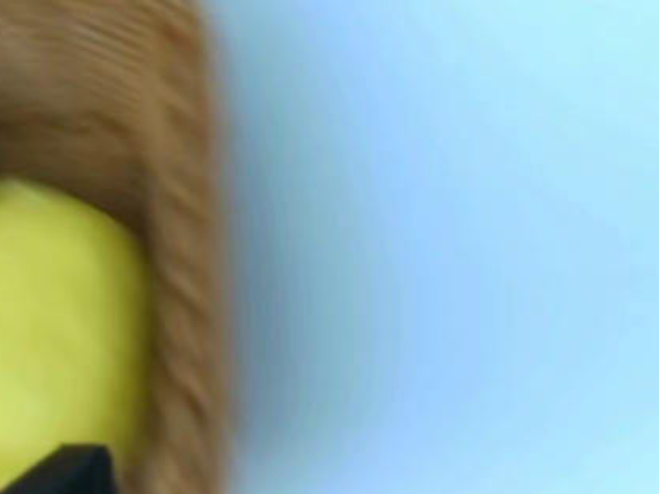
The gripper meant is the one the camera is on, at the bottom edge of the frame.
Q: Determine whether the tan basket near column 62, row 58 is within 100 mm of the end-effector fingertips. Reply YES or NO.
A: NO
